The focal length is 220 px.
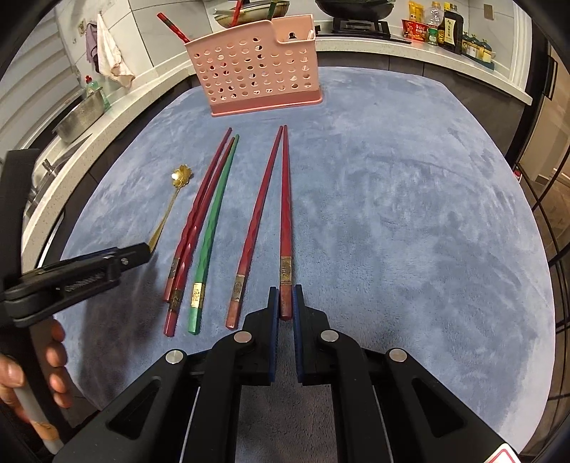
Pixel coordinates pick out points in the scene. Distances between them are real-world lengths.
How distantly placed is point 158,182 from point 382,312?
0.939ft

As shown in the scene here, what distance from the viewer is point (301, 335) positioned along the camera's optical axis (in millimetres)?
81

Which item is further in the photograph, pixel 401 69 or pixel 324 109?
pixel 401 69

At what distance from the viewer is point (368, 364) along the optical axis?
0.218 ft

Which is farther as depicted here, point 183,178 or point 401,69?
point 401,69

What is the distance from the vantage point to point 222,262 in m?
0.17

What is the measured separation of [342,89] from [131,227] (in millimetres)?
381

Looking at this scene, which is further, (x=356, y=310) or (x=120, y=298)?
(x=120, y=298)

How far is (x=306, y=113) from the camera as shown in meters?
0.27

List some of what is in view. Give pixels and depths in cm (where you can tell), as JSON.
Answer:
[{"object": "pink holder", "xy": [257, 71], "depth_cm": 24.2}, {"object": "background bottles", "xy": [445, 26]}, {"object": "glossy red chopsticks", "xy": [285, 199], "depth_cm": 18.8}]

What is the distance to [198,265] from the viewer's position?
0.547ft

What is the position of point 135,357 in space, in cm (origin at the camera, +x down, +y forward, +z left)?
(10.1, 13.7, 13.0)

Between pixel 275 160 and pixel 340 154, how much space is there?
0.07 m

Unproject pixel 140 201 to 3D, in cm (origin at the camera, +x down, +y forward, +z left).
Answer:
(-4.9, 23.6, 18.8)

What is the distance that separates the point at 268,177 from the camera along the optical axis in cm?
20.9

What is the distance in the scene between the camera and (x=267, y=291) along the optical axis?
152 mm

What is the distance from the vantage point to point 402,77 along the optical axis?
331 mm
